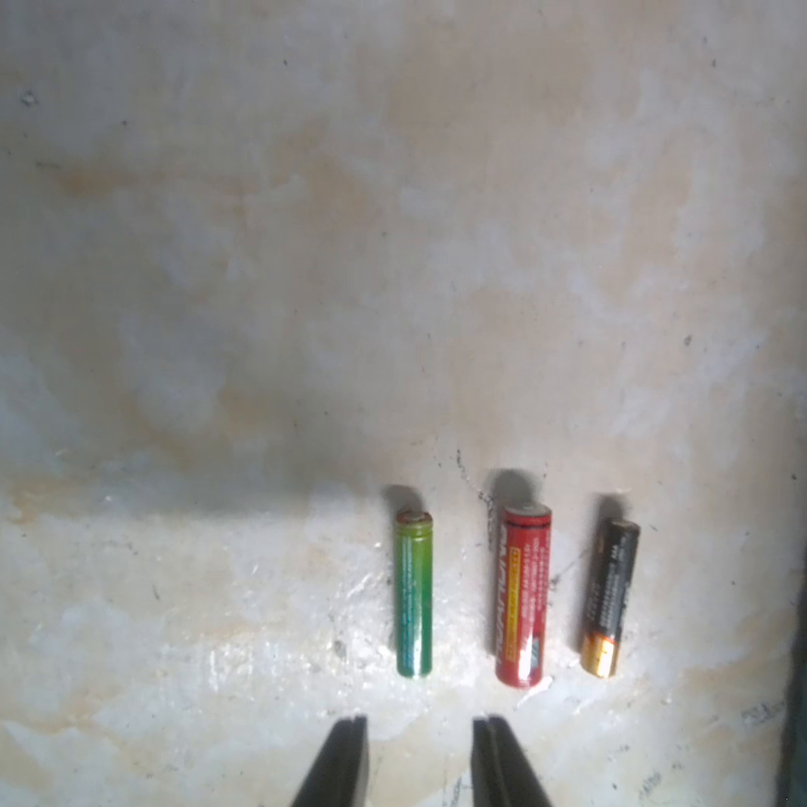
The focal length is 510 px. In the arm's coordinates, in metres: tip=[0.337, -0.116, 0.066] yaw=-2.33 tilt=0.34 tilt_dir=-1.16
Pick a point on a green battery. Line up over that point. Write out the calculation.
Green battery: pixel (413, 524)
Where the gripper would land: (412, 627)
Gap right in the image ≈ 0.001 m
Gap up in the image ≈ 0.028 m
Image right, in the arm's axes = (cos(yaw), sin(yaw)) = (cos(-2.33), sin(-2.33)) = (-0.688, -0.725)
Image up, in the arm's axes = (-sin(yaw), cos(yaw)) = (0.725, -0.688)
Move = gap right · image right + gap up · image up = 0.001 · (-0.688, -0.725) + 0.028 · (0.725, -0.688) = (0.020, -0.020) m
New position = tip + move = (0.337, -0.116) + (0.020, -0.020) = (0.357, -0.136) m
Length of the move = √(0.020² + (-0.020)²) = 0.028 m
Already lined up (within 0.02 m)? 0.028 ≥ 0.02, so no
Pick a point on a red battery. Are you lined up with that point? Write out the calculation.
Red battery: pixel (524, 555)
Where the gripper would land: (412, 627)
Gap right in the image ≈ 0.030 m
Gap up in the image ≈ 0.020 m
Image right, in the arm's axes = (cos(yaw), sin(yaw)) = (cos(-2.33), sin(-2.33)) = (-0.688, -0.725)
Image up, in the arm's axes = (-sin(yaw), cos(yaw)) = (0.725, -0.688)
Move = gap right · image right + gap up · image up = 0.030 · (-0.688, -0.725) + 0.020 · (0.725, -0.688) = (-0.006, -0.036) m
New position = tip + move = (0.337, -0.116) + (-0.006, -0.036) = (0.331, -0.152) m
Length of the move = √((-0.006)² + (-0.036)²) = 0.036 m
Lined up (within 0.02 m)? 0.036 ≥ 0.02, so no
